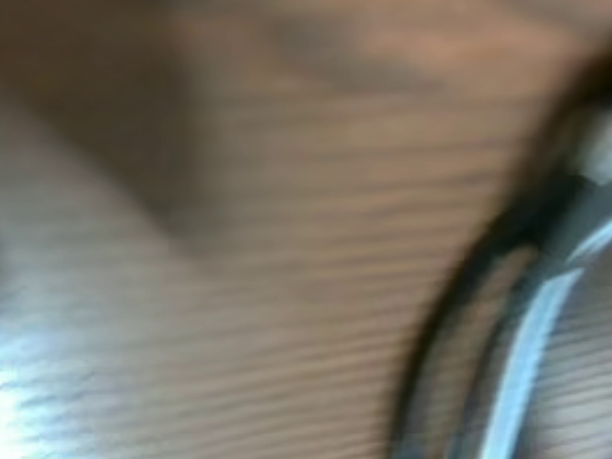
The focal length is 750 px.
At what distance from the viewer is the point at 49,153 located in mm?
108

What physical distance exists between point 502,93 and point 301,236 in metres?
0.050

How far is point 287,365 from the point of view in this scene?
0.482 feet

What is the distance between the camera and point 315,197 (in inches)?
5.43

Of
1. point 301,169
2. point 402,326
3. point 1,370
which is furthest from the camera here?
point 402,326

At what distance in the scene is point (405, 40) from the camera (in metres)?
0.139

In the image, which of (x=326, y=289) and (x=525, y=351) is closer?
(x=326, y=289)

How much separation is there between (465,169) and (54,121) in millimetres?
84

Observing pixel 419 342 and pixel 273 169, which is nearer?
pixel 273 169

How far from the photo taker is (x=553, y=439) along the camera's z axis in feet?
0.671

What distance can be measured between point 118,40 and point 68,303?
0.138 ft

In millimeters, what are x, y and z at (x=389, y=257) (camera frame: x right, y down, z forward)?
(16, 6, 153)

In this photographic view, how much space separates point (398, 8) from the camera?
0.445 feet

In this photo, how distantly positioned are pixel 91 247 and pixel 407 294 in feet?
0.229

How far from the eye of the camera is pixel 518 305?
179mm

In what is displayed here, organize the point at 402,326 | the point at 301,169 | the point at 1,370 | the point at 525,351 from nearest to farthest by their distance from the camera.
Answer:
the point at 1,370 → the point at 301,169 → the point at 402,326 → the point at 525,351

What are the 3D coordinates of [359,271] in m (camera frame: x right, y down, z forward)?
(0.010, 0.008, 0.149)

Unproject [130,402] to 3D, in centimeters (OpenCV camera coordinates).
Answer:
(-3.1, 3.1, 12.9)

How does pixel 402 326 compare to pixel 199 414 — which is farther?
pixel 402 326

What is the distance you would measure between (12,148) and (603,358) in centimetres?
16.1

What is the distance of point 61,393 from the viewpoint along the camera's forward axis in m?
0.121

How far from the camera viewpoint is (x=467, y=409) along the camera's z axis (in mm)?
181
